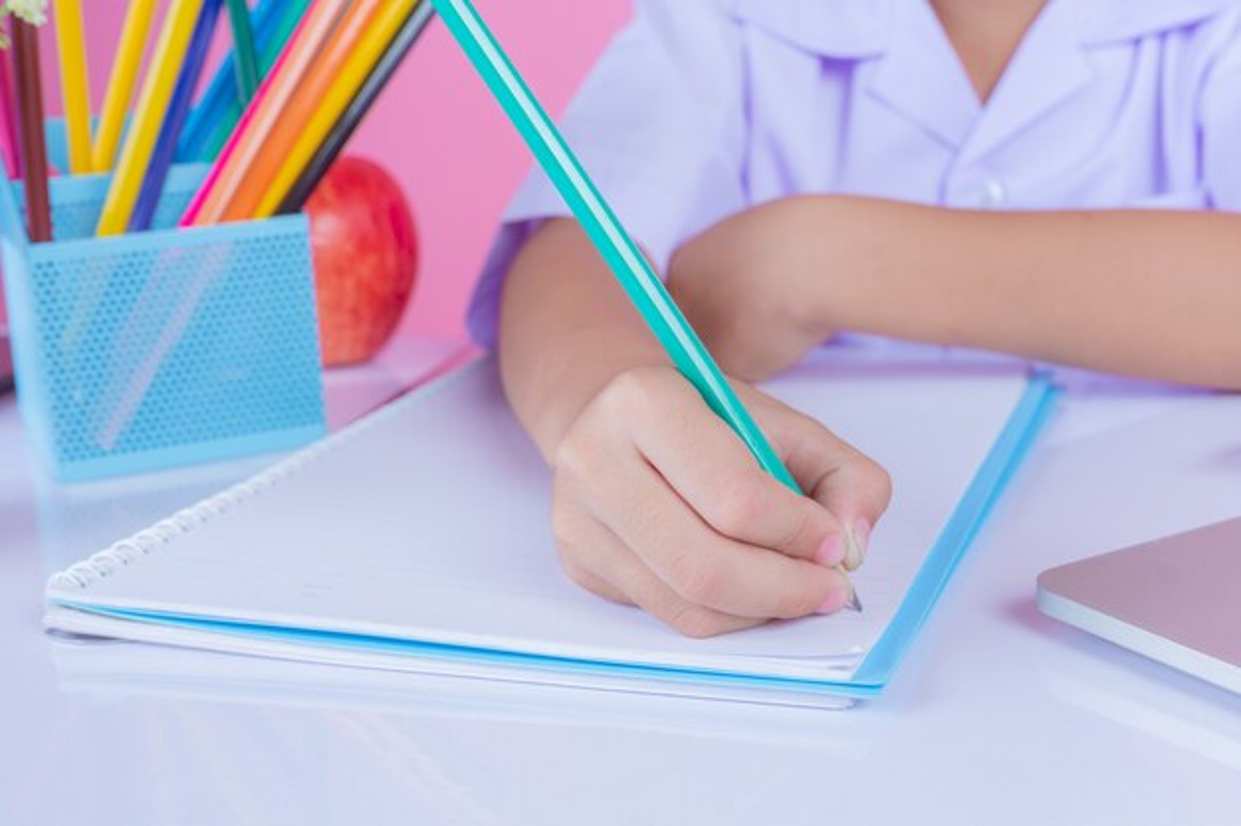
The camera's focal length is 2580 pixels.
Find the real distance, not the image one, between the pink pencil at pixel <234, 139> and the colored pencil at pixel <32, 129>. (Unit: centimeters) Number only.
6.3
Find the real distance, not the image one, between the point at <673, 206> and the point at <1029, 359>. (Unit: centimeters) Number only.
16.4
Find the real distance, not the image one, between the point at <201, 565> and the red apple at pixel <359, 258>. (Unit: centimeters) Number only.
27.9
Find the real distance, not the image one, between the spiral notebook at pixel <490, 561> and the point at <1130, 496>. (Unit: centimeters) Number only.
19.2
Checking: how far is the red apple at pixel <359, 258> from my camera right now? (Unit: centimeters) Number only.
95.4
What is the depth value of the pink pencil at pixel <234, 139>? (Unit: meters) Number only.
0.815
